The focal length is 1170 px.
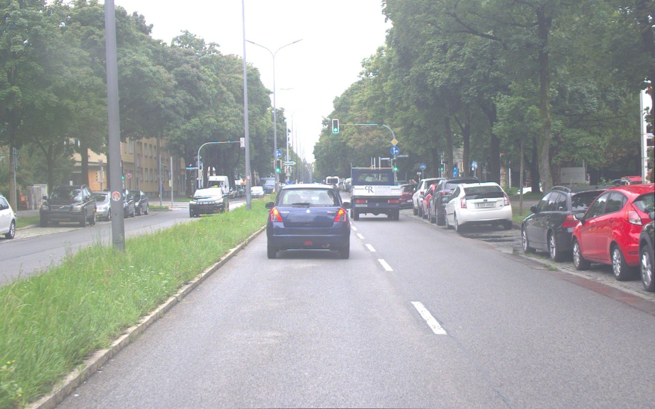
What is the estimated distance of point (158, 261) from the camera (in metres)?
15.2

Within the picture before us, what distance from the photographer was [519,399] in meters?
8.29

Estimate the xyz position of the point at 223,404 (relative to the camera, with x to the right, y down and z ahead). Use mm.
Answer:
(-700, 1400, 8053)

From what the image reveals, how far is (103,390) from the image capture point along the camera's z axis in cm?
861

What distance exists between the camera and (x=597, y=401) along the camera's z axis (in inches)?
326

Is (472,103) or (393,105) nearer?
(472,103)

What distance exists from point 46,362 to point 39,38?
4238 centimetres

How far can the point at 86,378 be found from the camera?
339 inches

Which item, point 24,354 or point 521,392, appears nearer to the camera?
point 24,354

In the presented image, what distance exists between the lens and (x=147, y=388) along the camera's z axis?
8.78 meters

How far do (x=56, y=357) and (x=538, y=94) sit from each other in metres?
35.3

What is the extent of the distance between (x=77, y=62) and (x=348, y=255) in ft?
98.9

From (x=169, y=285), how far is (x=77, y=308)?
443cm

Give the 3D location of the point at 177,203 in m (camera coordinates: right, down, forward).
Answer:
(-9.92, 0.19, 78.68)

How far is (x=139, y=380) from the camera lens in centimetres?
905

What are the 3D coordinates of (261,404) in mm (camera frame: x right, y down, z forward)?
(-439, 1395, 8020)

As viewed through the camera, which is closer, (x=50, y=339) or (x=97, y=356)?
(x=50, y=339)

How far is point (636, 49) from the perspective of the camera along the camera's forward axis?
25600 mm

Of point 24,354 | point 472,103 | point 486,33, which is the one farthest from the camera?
point 472,103

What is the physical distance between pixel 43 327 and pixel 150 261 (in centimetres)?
688

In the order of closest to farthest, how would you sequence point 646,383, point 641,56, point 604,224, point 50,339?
point 50,339
point 646,383
point 604,224
point 641,56

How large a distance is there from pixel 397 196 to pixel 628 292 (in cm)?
3048

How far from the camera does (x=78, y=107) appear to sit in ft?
162
